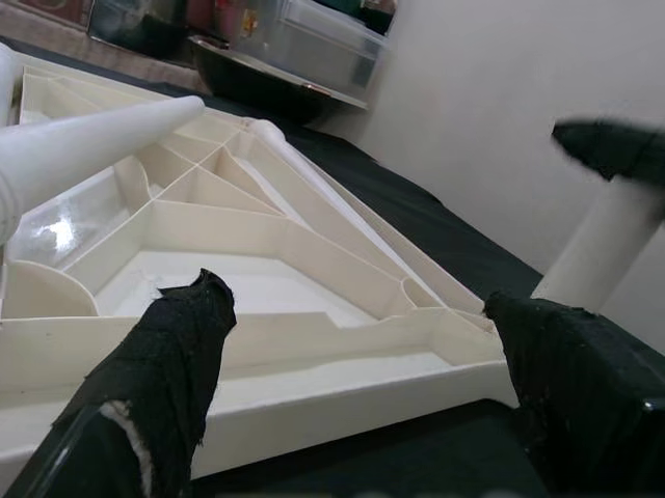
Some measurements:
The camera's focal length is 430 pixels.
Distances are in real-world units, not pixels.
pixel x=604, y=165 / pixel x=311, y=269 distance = 19 centimeters
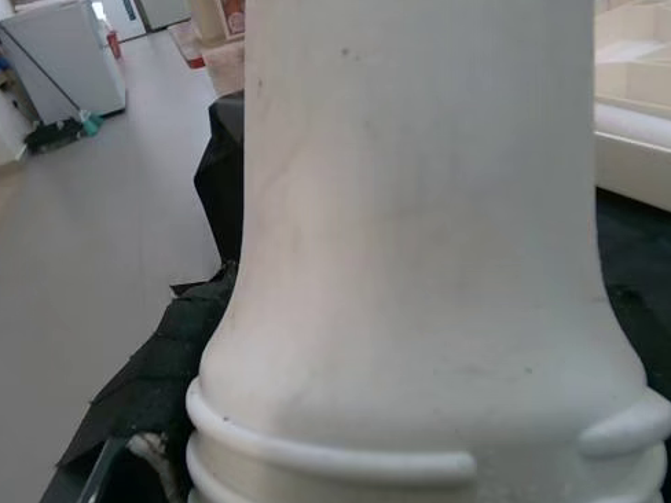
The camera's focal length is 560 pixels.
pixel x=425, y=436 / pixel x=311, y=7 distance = 5 centimeters
